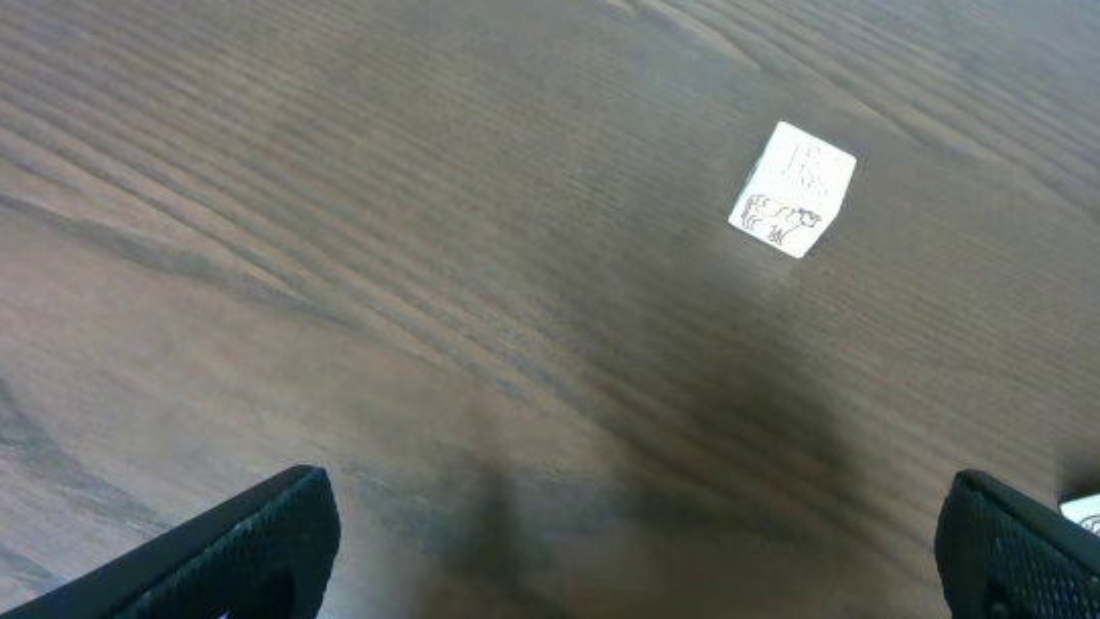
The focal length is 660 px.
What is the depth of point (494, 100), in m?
0.247
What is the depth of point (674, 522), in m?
0.184
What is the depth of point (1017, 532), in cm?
7.6
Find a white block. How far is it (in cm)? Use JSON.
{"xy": [792, 197], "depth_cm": 21.7}
